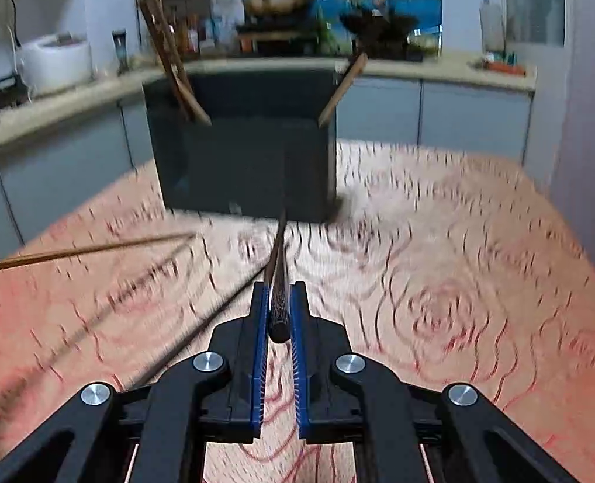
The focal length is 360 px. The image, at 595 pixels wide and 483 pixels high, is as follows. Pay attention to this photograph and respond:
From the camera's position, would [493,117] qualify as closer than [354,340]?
No

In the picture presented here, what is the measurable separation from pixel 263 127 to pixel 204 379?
1.006 feet

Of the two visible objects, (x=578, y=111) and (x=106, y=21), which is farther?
(x=106, y=21)

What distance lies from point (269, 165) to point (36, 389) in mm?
303

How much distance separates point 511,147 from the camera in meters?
1.026

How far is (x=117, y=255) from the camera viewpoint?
0.350 metres

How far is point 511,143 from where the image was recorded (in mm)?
1020

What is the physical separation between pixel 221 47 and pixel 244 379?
1644mm

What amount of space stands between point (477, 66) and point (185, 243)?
1.212m

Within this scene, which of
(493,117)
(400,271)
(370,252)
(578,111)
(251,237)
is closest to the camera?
(400,271)

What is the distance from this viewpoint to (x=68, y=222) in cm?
41.1

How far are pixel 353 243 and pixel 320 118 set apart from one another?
12.9cm

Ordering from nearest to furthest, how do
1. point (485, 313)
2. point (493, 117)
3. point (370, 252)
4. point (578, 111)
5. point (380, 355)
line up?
1. point (380, 355)
2. point (485, 313)
3. point (370, 252)
4. point (578, 111)
5. point (493, 117)

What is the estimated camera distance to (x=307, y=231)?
383 mm

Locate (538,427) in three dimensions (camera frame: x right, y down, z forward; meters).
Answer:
(0.156, 0.124, 0.170)

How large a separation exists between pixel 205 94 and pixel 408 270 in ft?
0.954

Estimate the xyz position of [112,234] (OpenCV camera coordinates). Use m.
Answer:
(-0.218, -0.005, 0.387)

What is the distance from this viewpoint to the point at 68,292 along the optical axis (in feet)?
0.969

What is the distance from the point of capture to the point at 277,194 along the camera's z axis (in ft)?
1.262

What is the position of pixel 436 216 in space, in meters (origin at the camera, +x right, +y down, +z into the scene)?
(0.163, -0.026, 0.400)

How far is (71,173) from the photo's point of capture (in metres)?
0.781

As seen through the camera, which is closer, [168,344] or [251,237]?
[168,344]

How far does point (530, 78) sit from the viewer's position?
0.883 m
